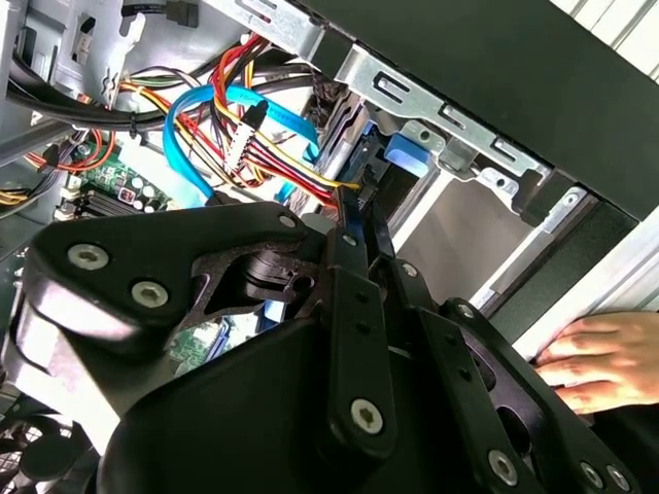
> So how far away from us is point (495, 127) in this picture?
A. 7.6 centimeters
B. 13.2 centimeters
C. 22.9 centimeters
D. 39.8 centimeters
B
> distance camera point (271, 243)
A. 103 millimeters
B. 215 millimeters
A
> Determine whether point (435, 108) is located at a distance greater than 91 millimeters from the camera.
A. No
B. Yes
B
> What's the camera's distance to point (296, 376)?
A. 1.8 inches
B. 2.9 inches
B
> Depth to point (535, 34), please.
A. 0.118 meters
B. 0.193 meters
A
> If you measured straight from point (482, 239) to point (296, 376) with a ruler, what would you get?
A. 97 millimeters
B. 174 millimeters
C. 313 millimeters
B
